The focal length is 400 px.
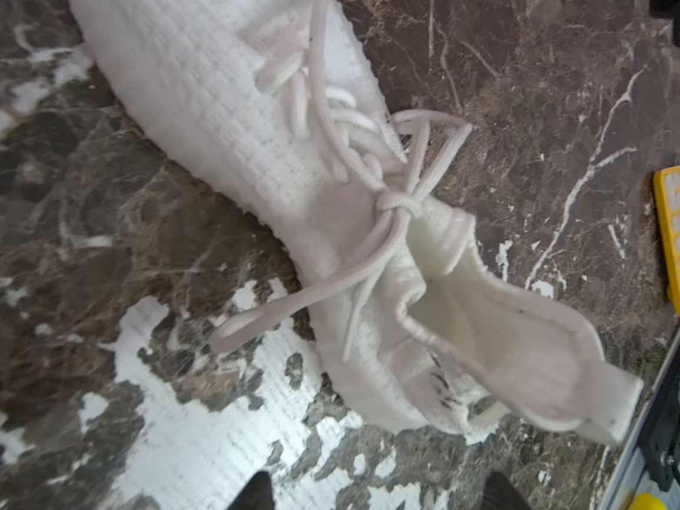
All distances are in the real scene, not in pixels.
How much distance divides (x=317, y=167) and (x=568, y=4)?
29.4cm

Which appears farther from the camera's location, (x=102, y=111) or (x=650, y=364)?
(x=650, y=364)

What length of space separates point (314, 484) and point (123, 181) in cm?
14.2

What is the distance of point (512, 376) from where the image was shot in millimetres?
118

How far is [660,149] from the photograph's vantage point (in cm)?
38.6

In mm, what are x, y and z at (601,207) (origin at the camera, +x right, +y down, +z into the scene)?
(225, -38, 321)

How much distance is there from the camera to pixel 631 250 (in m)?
0.346

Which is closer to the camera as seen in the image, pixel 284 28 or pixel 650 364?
pixel 284 28

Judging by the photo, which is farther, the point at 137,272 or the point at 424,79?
the point at 424,79

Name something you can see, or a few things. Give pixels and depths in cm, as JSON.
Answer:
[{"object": "shoe", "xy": [224, 69], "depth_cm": 12.8}, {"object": "knot", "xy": [397, 201], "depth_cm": 12.4}]

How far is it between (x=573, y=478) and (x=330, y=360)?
0.826 ft

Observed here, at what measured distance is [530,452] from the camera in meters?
0.262

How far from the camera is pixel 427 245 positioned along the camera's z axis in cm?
13.7

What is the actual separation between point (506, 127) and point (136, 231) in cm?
22.4

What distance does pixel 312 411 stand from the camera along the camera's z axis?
18.2 cm

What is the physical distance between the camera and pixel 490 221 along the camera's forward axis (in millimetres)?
247

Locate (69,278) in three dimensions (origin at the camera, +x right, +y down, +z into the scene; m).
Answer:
(-0.089, 0.008, 0.141)

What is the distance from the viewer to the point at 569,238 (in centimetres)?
29.3
